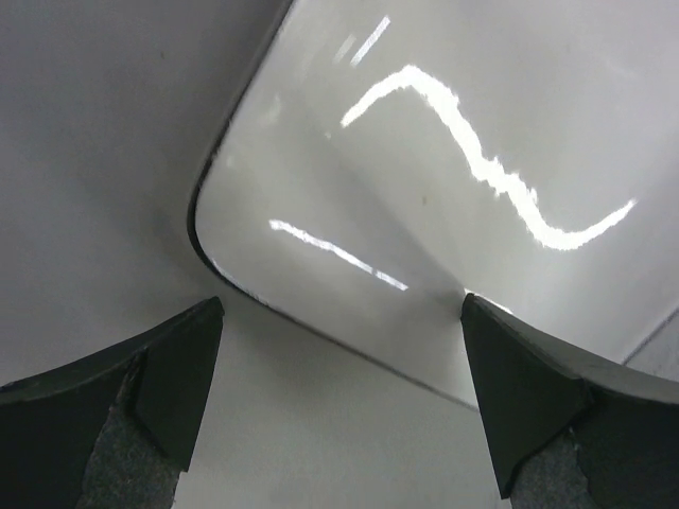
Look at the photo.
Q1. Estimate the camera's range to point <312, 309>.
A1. Approximately 15.3 centimeters.

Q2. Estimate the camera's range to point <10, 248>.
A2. Approximately 13.8 centimeters.

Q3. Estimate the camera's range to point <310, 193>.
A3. Approximately 13.3 centimeters.

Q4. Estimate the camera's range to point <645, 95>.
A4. Approximately 12.8 centimeters.

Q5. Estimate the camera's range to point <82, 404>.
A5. Approximately 7.0 centimeters.

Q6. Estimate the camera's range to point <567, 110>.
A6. Approximately 12.8 centimeters.

